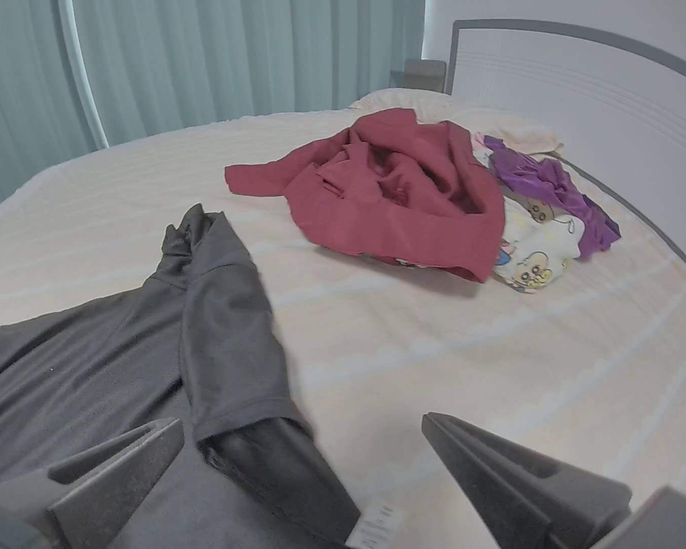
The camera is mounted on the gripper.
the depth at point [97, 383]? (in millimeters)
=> 130 millimeters.
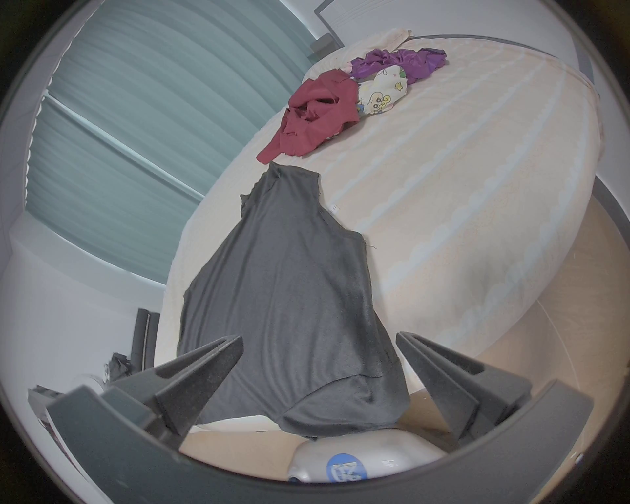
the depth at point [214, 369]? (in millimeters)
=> 61 millimeters.
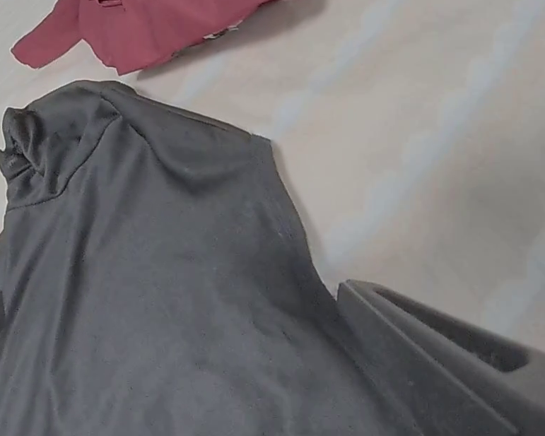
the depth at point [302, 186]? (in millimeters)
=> 203 millimeters.
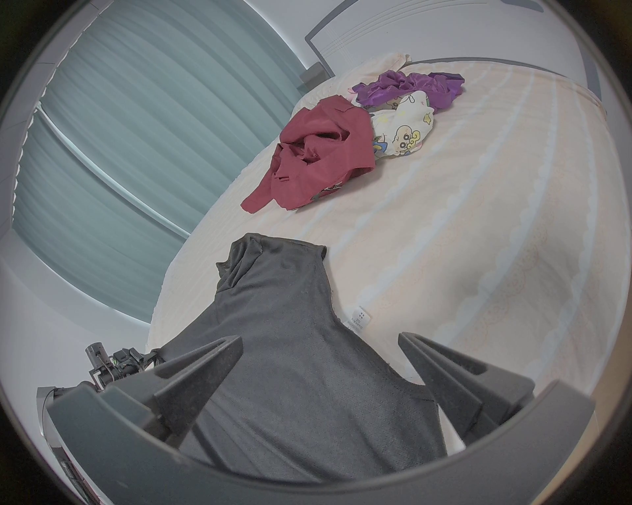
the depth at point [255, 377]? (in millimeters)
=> 180 millimeters.
